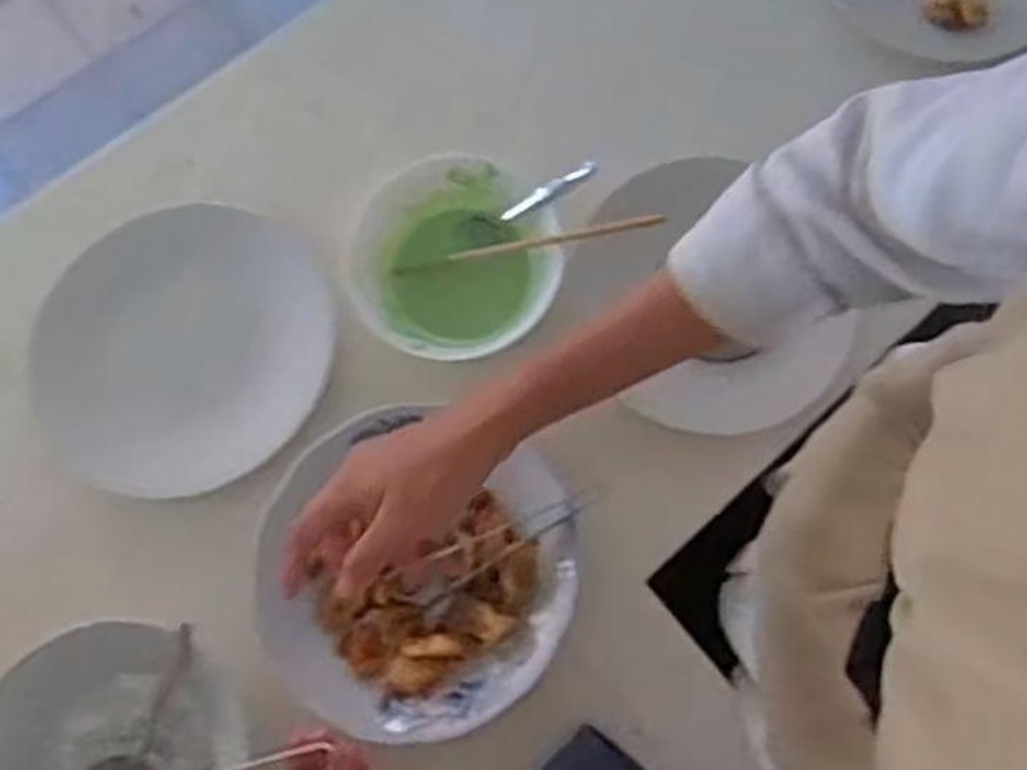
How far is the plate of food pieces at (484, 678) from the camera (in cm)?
60.5
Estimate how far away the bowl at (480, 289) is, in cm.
67.9
